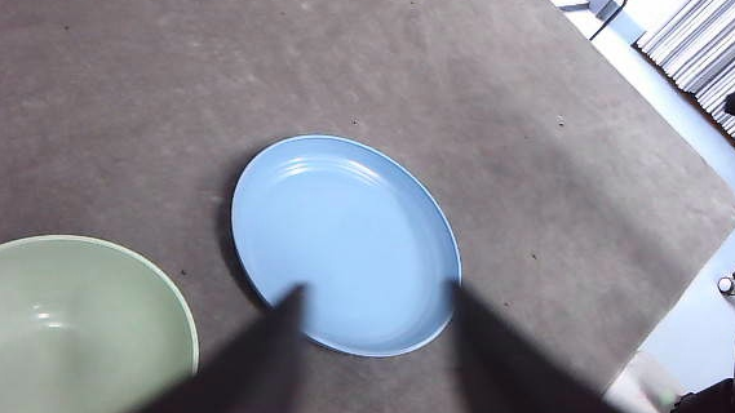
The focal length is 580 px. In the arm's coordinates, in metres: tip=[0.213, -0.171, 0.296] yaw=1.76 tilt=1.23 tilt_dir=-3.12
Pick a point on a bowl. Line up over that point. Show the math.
Bowl: pixel (66, 342)
Going straight down, the gripper lands: below the image
Gap right in the image ≈ -0.080 m
Gap up in the image ≈ 0.112 m
Image right, in the arm's axes = (cos(yaw), sin(yaw)) = (cos(1.76), sin(1.76)) = (-0.188, 0.982)
Image up, in the arm's axes = (-sin(yaw), cos(yaw)) = (-0.982, -0.188)
Move = gap right × image right + gap up × image up = -0.080 × (-0.188, 0.982) + 0.112 × (-0.982, -0.188) = (-0.095, -0.100) m
Goal = tip + move = (0.213, -0.171) + (-0.095, -0.100) = (0.118, -0.271) m
Length of the move = √((-0.095)² + (-0.100)²) = 0.138 m
Lined up before the move (within 0.02 m)? 0.138 ≥ 0.02, so no
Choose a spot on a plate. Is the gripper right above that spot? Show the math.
Plate: pixel (344, 239)
Going straight down, the gripper lands: below the image
Gap right in the image ≈ 0.085 m
Gap up in the image ≈ 0.237 m
Image right, in the arm's axes = (cos(yaw), sin(yaw)) = (cos(1.76), sin(1.76)) = (-0.188, 0.982)
Image up, in the arm's axes = (-sin(yaw), cos(yaw)) = (-0.982, -0.188)
Move = gap right × image right + gap up × image up = 0.085 × (-0.188, 0.982) + 0.237 × (-0.982, -0.188) = (-0.249, 0.039) m
Goal = tip + move = (0.213, -0.171) + (-0.249, 0.039) = (-0.036, -0.132) m
Length of the move = √((-0.249)² + 0.039²) = 0.252 m
Lined up (within 0.02 m)? 0.252 ≥ 0.02, so no
